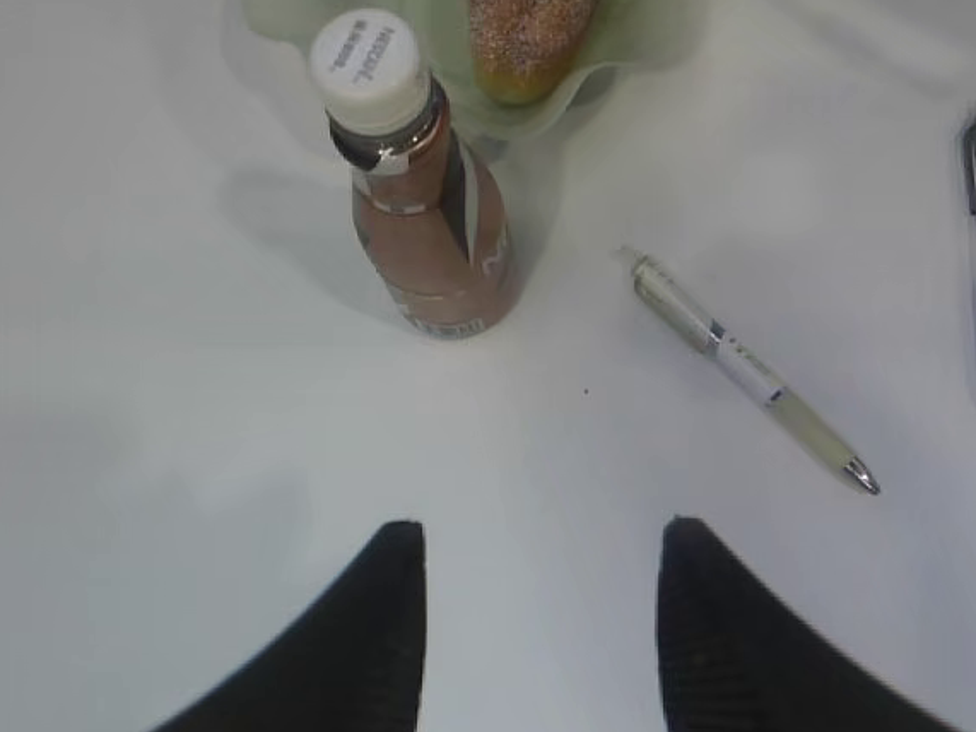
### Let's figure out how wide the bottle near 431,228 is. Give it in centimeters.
4.5 centimeters

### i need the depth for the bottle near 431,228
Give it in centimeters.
29.0 centimeters

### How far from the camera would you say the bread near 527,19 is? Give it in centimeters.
37.4 centimeters

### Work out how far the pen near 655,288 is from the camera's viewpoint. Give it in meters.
0.372 meters

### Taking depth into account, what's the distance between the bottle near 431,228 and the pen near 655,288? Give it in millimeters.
123 millimeters

